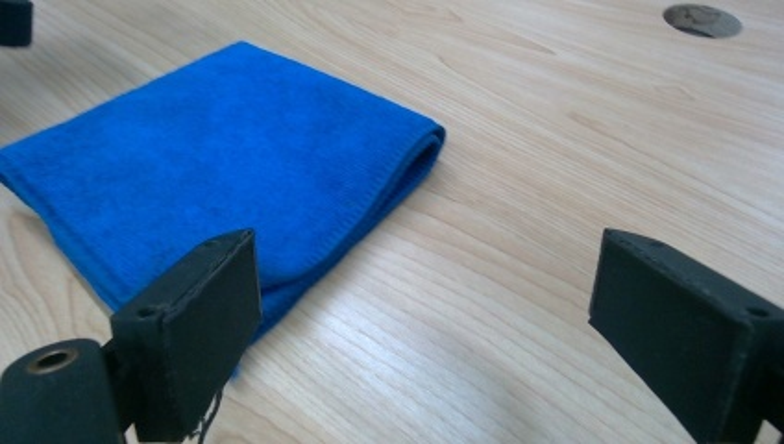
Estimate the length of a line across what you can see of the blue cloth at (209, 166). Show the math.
Real size: about 14.3 cm
Edge pixels: (91, 282), (310, 69)
Size in pixels = sqrt((310 - 91)^2 + (282 - 69)^2) = 305 px
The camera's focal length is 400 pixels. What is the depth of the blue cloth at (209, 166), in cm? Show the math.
Distance = focal length * real size / size in pixels = 400 * 14.3 / 305 = 18.8 cm
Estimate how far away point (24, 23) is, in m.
0.18
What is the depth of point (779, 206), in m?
0.18
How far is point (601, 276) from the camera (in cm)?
8.9
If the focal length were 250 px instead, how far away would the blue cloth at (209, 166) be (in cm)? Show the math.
Distance = focal length * real size / size in pixels = 250 * 14.3 / 305 = 11.7 cm
